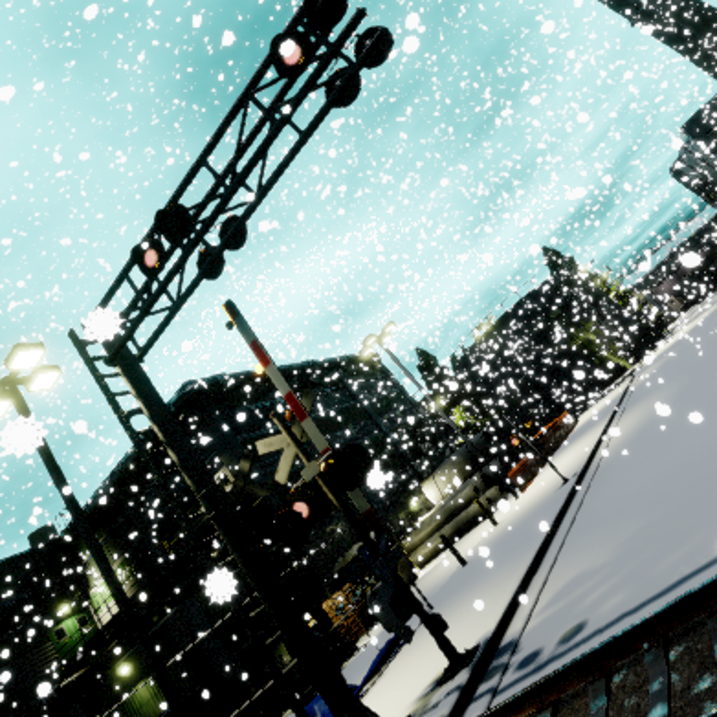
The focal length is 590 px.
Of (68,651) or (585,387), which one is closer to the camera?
(68,651)

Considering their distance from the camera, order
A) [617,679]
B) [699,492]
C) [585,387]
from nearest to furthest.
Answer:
[617,679] < [699,492] < [585,387]

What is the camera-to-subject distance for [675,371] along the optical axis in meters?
31.4

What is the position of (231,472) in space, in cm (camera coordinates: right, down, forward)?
(-693, 582, 3113)

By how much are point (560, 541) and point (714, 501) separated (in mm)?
5433

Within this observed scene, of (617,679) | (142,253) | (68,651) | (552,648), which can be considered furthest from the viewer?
(68,651)

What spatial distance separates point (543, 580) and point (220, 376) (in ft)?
74.4

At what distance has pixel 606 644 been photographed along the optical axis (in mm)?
6747

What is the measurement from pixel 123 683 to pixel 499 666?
20.8 m

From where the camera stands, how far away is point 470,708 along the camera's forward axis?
8.99 metres

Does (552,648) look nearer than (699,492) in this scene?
Yes

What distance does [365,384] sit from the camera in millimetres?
49326

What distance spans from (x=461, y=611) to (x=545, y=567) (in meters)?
2.38

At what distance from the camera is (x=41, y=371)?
13.1 m

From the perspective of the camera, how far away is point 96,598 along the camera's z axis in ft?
121

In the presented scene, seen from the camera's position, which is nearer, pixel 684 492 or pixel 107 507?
pixel 684 492

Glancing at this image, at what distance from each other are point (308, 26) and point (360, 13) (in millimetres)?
847

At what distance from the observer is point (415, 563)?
115 ft

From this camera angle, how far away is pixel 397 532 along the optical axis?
3673 centimetres

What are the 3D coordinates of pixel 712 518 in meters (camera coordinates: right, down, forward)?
(4.73, 2.09, 9.18)

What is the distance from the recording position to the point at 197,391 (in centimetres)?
3074

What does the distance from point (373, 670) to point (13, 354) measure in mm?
11043

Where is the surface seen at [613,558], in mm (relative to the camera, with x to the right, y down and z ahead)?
(4052, 3188, 10866)
